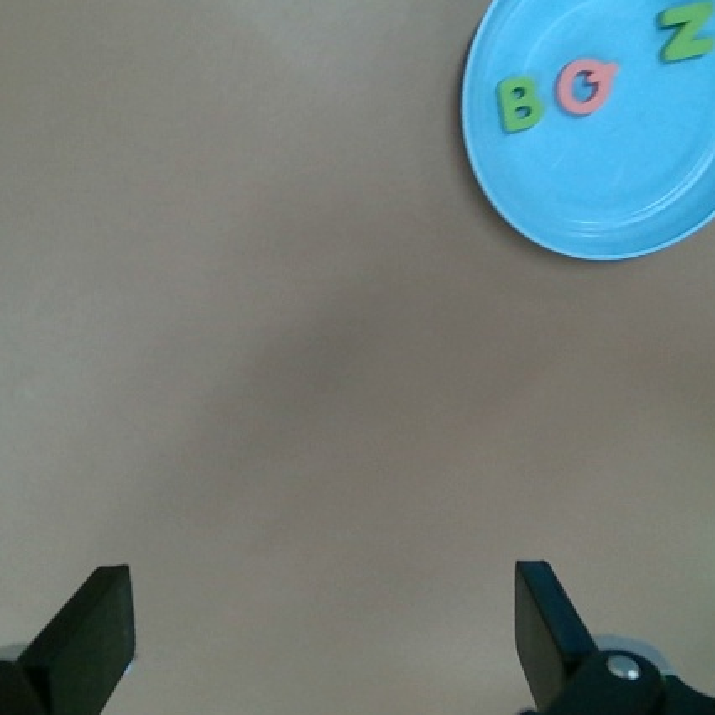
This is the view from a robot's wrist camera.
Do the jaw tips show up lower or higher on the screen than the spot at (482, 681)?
Higher.
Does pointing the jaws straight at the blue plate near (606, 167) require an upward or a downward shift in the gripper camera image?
up
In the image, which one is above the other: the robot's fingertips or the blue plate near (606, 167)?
The blue plate near (606, 167).
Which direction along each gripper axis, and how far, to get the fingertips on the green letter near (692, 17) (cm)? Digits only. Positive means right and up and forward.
[20.8, 22.4, 24.6]
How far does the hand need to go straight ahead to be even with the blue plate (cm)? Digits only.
27.2
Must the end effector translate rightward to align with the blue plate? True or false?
True.
